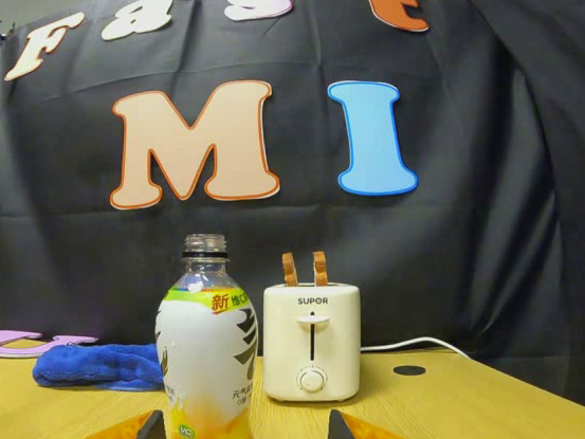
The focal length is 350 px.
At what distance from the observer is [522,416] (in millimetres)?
254

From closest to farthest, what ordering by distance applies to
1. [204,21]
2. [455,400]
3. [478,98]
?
[455,400], [478,98], [204,21]

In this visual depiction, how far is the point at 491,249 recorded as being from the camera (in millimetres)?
618

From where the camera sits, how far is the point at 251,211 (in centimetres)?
70.8

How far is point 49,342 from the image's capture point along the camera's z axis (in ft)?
2.048

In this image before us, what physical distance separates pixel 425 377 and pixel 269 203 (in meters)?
0.480

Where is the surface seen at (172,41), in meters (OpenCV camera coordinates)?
(-0.321, -0.608, 0.824)

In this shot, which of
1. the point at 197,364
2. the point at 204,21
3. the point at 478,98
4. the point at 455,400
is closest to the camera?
the point at 197,364

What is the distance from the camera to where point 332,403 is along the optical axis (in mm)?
369

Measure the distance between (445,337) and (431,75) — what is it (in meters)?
0.679

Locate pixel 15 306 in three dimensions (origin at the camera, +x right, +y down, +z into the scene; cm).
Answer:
(-79.6, 24.9, 70.6)

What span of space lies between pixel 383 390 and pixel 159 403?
12.09 inches

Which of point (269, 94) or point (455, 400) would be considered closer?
point (455, 400)

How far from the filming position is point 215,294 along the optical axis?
176 mm

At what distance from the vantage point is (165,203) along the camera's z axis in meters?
0.733

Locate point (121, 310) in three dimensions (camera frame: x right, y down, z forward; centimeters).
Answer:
(-39.2, 22.7, 67.9)

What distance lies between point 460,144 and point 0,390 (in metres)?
0.996

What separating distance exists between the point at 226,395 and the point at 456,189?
0.647 metres

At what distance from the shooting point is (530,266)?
58.5cm

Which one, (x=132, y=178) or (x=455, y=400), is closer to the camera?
(x=455, y=400)

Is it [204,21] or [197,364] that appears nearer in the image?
[197,364]

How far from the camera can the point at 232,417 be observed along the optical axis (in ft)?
0.538

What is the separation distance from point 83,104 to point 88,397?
88.4 centimetres
